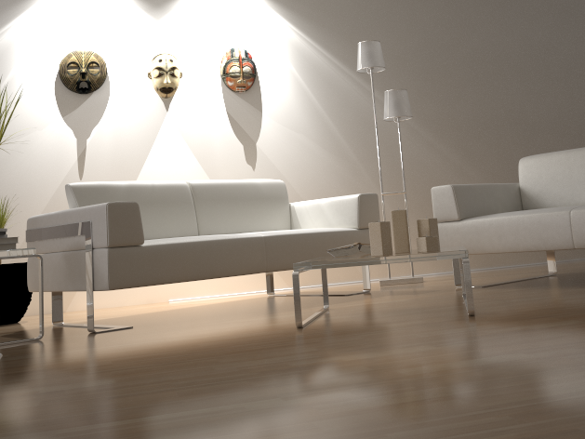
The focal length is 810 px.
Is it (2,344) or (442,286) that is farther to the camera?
(442,286)

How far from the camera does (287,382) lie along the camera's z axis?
2094mm

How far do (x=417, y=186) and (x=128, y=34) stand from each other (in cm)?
241

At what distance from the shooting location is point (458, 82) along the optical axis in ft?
20.8

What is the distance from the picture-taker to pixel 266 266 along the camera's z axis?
14.2ft

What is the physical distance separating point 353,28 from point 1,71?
2.55 meters

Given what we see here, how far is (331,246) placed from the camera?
462 centimetres

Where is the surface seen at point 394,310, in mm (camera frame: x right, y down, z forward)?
(458, 398, 3719)

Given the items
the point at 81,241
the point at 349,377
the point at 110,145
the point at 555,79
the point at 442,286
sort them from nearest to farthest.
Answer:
the point at 349,377 < the point at 81,241 < the point at 442,286 < the point at 110,145 < the point at 555,79

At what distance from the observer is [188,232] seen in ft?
15.6

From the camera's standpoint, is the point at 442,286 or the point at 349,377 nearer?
the point at 349,377

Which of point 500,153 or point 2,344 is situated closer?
point 2,344

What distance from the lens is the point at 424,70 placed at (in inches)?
247

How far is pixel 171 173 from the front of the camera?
18.9 feet

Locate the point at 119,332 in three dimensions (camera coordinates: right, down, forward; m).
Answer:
(-0.76, 0.49, 3.80)

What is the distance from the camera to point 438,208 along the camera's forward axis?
15.2 feet

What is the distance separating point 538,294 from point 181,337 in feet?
5.49

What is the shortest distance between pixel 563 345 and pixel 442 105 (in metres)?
4.23

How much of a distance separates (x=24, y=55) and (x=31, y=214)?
42.2 inches

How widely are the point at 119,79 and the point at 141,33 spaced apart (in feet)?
1.22

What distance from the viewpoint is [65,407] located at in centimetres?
203

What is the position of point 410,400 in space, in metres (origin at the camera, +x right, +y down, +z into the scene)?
(0.24, 0.37, 1.75)

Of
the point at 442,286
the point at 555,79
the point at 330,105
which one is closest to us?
the point at 442,286
